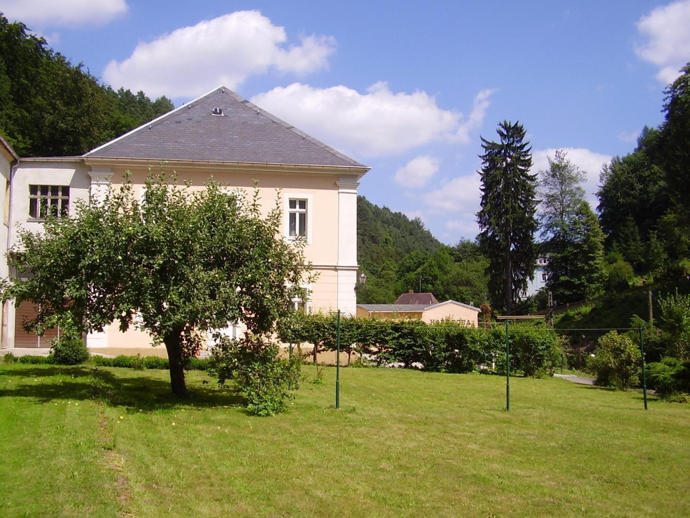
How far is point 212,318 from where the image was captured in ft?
40.7

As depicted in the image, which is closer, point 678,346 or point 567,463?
point 567,463

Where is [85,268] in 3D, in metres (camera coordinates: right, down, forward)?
(-5.27, 0.19, 12.09)

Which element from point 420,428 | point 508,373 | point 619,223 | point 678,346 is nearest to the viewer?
point 420,428

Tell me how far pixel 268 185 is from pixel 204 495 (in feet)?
66.1

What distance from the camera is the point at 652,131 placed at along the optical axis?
2707 inches

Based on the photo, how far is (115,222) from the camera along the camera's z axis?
12484 mm

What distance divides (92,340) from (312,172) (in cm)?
1162

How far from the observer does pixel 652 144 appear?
43.9 m

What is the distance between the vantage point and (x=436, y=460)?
9508 mm

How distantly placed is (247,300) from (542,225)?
58.6 meters

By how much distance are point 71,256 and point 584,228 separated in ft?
190

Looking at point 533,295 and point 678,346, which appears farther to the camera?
point 533,295

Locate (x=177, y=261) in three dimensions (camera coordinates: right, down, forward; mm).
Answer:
(-3442, 46, 12188)

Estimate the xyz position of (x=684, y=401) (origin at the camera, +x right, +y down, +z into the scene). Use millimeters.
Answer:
(10860, 4550, 19000)

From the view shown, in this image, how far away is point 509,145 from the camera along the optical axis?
54094 mm

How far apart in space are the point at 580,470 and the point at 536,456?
101cm

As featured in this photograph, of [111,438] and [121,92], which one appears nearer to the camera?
[111,438]

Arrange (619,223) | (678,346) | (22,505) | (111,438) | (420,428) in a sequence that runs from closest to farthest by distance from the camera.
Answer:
1. (22,505)
2. (111,438)
3. (420,428)
4. (678,346)
5. (619,223)

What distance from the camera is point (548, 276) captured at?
209 ft

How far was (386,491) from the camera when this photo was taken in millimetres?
7742

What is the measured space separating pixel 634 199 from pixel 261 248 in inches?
2485

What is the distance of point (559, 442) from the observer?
1136 centimetres
